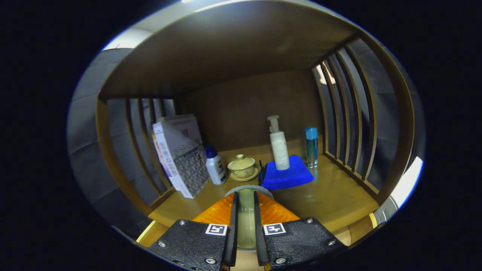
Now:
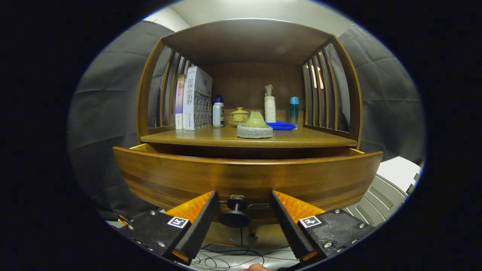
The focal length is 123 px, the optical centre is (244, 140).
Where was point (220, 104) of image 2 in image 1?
[215, 160]
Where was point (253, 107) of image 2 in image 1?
[257, 146]
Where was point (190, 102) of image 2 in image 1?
[175, 173]
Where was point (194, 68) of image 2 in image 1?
[159, 126]
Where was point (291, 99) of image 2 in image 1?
[308, 133]
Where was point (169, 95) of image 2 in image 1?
[150, 158]
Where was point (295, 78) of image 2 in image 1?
[306, 89]
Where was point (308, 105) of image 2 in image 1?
[329, 129]
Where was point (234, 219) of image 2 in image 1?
moved
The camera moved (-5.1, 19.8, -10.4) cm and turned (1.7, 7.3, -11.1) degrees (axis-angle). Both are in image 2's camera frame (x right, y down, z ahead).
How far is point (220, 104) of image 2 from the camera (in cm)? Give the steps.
Match in image 1: (215, 160)
Lens distortion: too large to triangulate
Depth by eye ≈ 41.7 cm
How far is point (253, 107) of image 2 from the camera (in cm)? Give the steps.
Match in image 1: (257, 146)
Lens distortion: too large to triangulate
Depth by eye ≈ 53.2 cm
